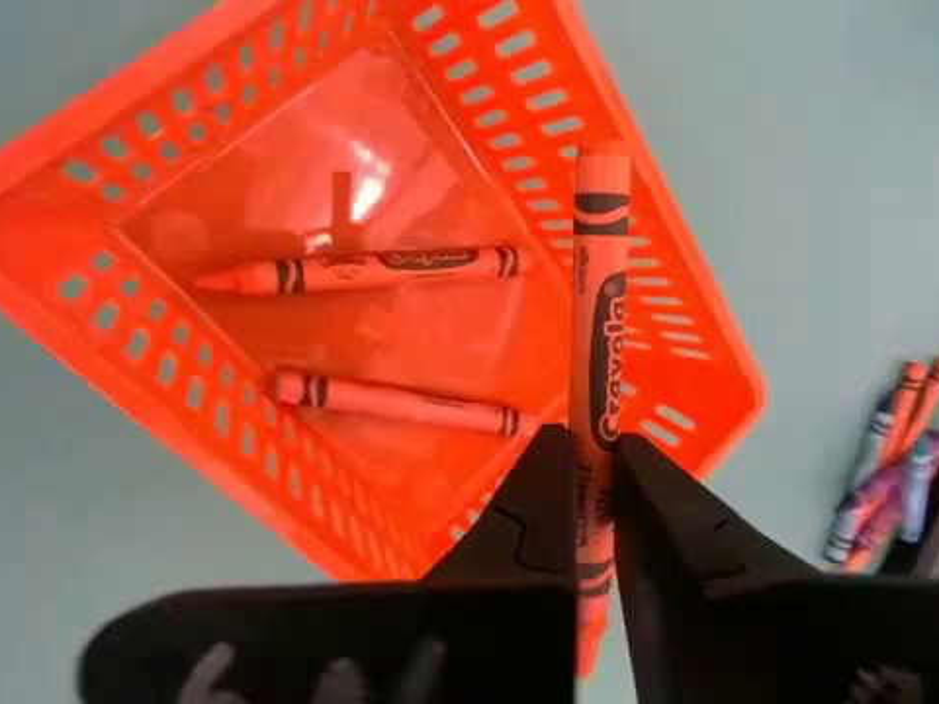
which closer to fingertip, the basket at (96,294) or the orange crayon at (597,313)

the orange crayon

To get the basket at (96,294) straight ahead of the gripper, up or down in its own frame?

up

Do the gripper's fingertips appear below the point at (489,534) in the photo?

no

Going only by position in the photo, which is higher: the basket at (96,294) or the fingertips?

the basket at (96,294)

